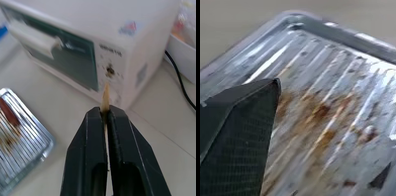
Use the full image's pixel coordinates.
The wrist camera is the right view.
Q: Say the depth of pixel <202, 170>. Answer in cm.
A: approximately 6.7 centimeters
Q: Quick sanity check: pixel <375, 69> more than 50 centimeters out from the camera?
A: nope
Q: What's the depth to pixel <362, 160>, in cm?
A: approximately 22.5 centimeters
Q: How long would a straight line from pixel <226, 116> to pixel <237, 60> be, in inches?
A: approximately 8.8 inches
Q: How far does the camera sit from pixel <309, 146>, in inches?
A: approximately 9.2 inches
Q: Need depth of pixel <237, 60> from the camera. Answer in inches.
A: approximately 11.7 inches
